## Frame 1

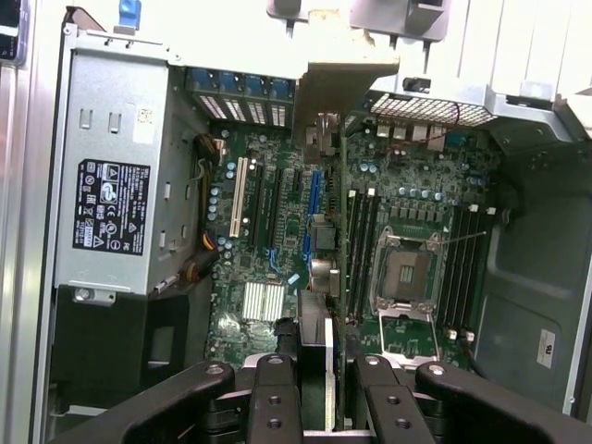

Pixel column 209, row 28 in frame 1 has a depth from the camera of 40.9 centimeters.
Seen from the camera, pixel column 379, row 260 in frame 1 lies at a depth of 41.0 centimeters.
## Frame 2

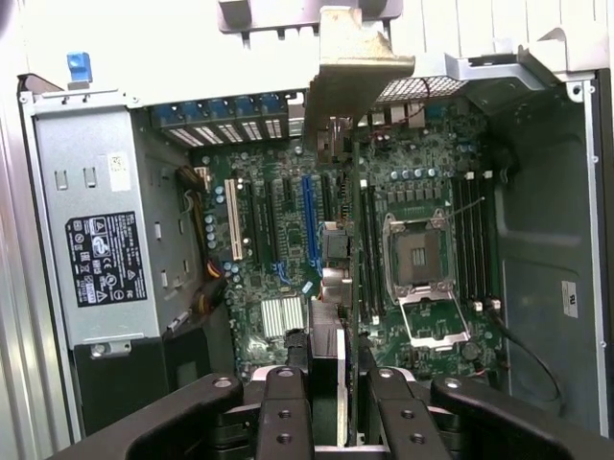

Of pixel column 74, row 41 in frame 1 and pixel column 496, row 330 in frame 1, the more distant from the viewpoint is pixel column 496, row 330 in frame 1.
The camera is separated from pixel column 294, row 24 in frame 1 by 41.2 centimeters.
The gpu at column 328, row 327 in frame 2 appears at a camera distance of 13.1 centimeters.
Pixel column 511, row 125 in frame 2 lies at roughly 37.3 centimeters from the camera.
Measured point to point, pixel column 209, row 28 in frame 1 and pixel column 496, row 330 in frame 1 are 45.9 centimeters apart.
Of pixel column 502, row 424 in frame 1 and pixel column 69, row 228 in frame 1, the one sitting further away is pixel column 69, row 228 in frame 1.
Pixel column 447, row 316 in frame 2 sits 42.6 centimeters from the camera.
